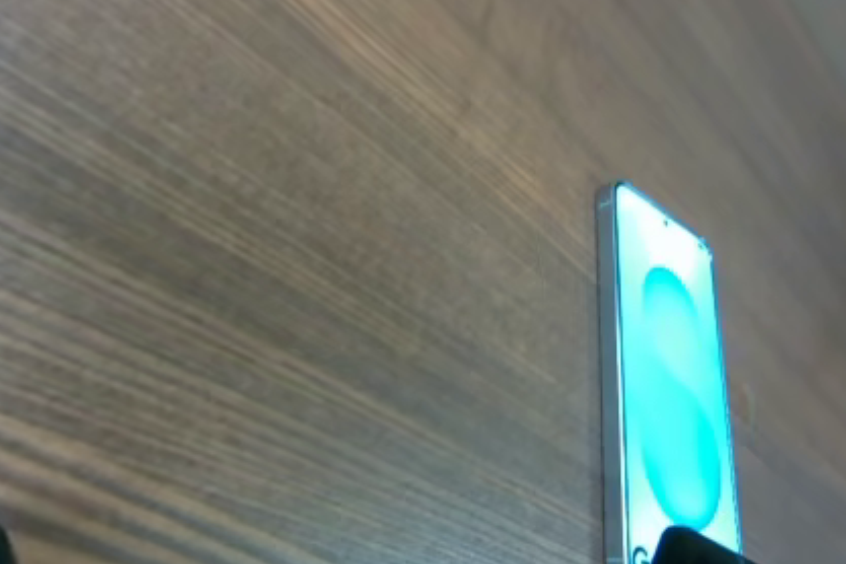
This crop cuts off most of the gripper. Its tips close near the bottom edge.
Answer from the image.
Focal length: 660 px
Operator: Question for the scene: gripper goes 3 inches ahead in its facing direction — is the phone at [668, 437] still beyond it? Write 1 for yes and 0 for no.
Robot: 1
Operator: how far left or right do the fingers have to go to be in line with the phone at [668, 437]
Use inches. Leave out the unit. Use signs: + is right.
Robot: +4.4
